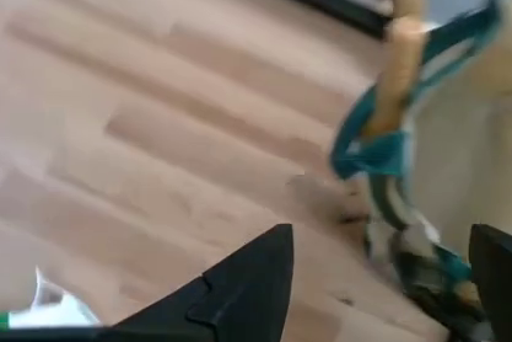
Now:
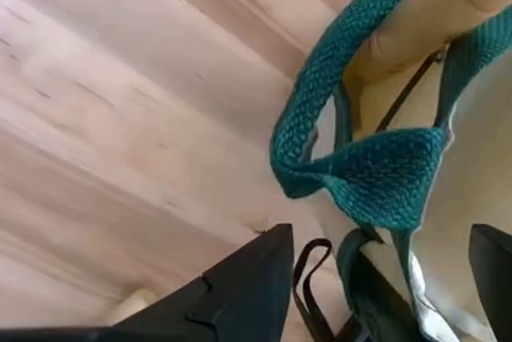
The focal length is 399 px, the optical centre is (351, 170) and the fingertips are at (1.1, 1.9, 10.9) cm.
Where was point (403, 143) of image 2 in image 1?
[389, 144]
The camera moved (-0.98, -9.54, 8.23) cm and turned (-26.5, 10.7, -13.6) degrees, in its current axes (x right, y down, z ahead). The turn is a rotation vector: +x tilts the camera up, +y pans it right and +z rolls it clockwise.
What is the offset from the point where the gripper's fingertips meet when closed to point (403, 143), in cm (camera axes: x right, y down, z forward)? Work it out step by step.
Match in image 1: (389, 144)
Lens distortion: small
Without the rotation = (389, 144) rotated by (26.5, -10.7, 13.6) degrees = (344, -58)
Shift in y = -58 - 143 = -201 px
Pixels from centre = -58 - 170 = -228 px
Depth = (focal length · move down - pixels from centre · move ahead) / shift = (399 · (-9.54) - (-228) · 8.23) / (-201) = (-3806.46 - (-1876.44)) / (-201) = -1930.02 / (-201) = 9.6 cm
Right of the camera = (x - centre x) · depth / focal length = (403 - 351) · 9.6 / 399 = 1.3 cm
Down from the camera = (y - centre y) · depth / focal length = (143 - 170) · 9.6 / 399 = -0.6 cm
Offset = (right, down, depth) - fingertips = (1.3, -0.6, 9.6) - (1.1, 1.9, 10.9) = (0.2, -2.5, -1.3) cm
Between the fingers? no
